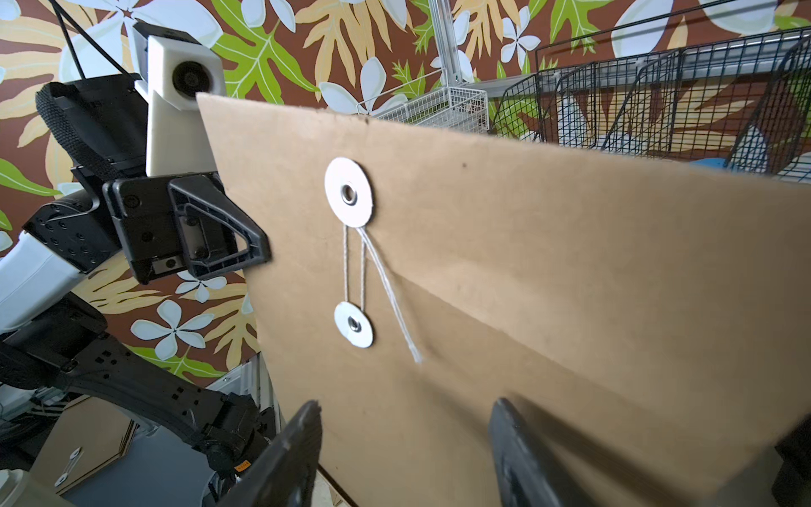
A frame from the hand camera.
<question>Please report the distance between the fingertips and the paper seen at column 601, row 284. [cm]</question>
<answer>Looks like 7.0 cm.</answer>
